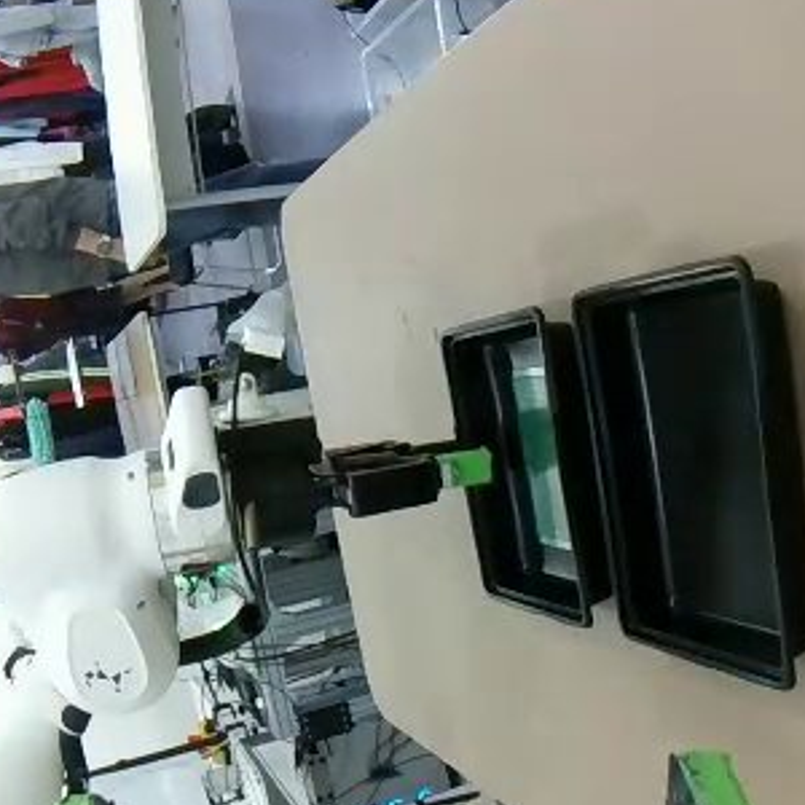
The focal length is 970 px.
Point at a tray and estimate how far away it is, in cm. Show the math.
Position in the image: (685, 347)
Edge pixels: (671, 273), (732, 670)
Size in the image = √((732 − 671)² + (670 − 273)²) = 402 px
Real size ≈ 19.0 cm
Distance = focal length × real size ÷ size in the image = 970 × 19.0 ÷ 402 = 45.8 cm
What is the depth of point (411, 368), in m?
0.790
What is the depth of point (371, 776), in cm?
341.6
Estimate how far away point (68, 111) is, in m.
4.447
